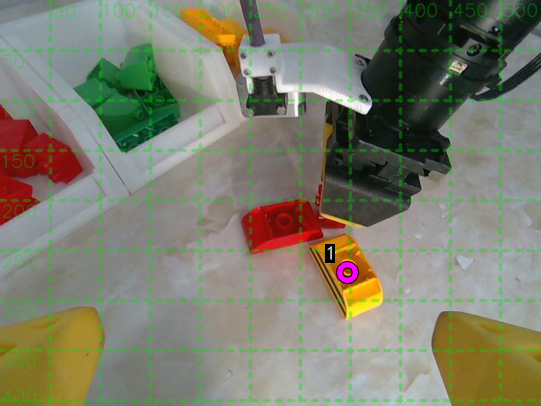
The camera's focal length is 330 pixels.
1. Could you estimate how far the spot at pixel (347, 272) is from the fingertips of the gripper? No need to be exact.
Roughly 17 centimeters.
